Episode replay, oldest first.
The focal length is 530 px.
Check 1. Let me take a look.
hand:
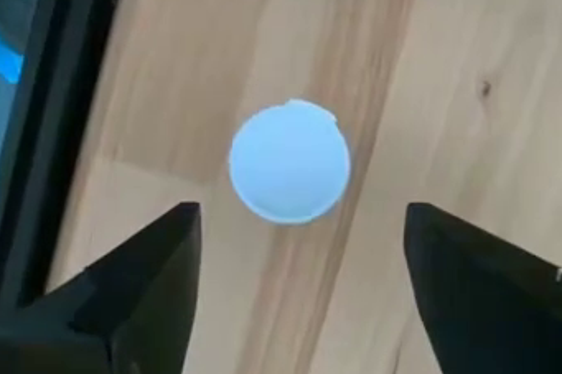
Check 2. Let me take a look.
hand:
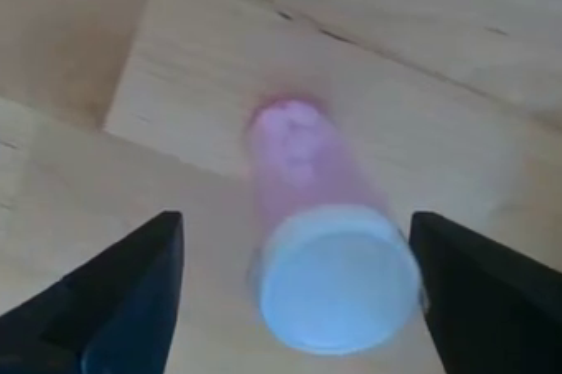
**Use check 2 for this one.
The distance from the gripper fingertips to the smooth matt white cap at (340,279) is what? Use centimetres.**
2.6 cm.

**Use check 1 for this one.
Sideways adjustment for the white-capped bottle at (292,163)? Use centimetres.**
0.3 cm to the left.

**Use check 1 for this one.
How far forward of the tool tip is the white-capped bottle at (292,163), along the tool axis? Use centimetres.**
0.9 cm.

